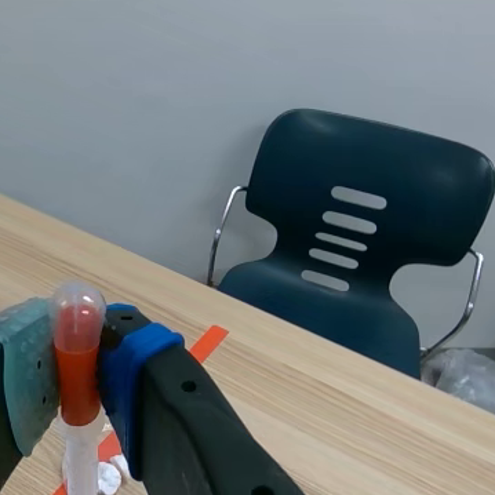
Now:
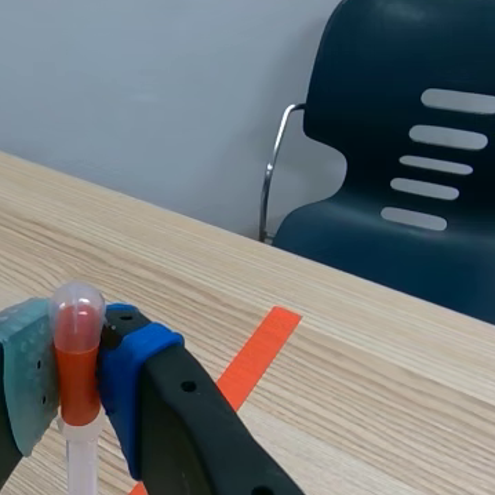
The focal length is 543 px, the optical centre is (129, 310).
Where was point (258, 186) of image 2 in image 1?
[208, 245]
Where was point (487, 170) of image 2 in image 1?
[377, 249]
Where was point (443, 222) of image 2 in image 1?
[346, 285]
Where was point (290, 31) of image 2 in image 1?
[240, 132]
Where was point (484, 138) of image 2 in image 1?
[374, 226]
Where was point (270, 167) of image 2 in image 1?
[219, 231]
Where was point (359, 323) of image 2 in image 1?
[261, 337]
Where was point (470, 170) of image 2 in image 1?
[366, 248]
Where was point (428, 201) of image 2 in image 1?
[335, 268]
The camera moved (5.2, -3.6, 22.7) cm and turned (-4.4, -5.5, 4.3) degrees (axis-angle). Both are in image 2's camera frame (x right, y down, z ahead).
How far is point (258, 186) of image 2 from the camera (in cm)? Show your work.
Match in image 1: (208, 245)
Lens distortion: small
Corrected for the turn = (208, 245) rotated by (4.4, 5.5, -4.3) degrees = (257, 193)
Shift in y = 193 - 186 = 7 px, too small to triangulate
Estimated depth ≈ 105.6 cm
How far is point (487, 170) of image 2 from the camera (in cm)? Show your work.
Match in image 1: (377, 249)
Lens distortion: too large to triangulate
Estimated depth ≈ 84.1 cm
